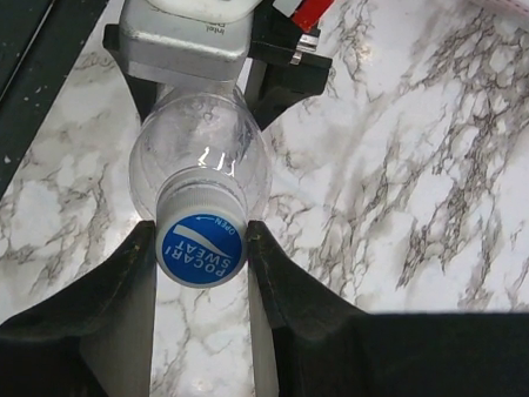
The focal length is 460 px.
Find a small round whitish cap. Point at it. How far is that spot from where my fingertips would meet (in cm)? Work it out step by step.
Where the fingertips would meet: pixel (204, 232), depth ≈ 14.9 cm
Small round whitish cap: pixel (200, 213), depth ≈ 13.0 cm
Ahead = object depth - fingertip depth = 13.0 - 14.9 = -1.9 cm
Right of the fingertips ≈ 0.0 cm
Down from the fingertips ≈ -0.8 cm
Straight-line distance = sqrt(ahead^2 + right^2 + down^2) = sqrt((-1.9)^2 + 0.0^2 + (-0.8)^2) = 2.1 cm
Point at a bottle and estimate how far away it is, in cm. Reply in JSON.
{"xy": [200, 169], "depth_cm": 15.6}
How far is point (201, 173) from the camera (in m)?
0.15
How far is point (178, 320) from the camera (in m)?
0.42
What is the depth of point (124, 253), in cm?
11.4
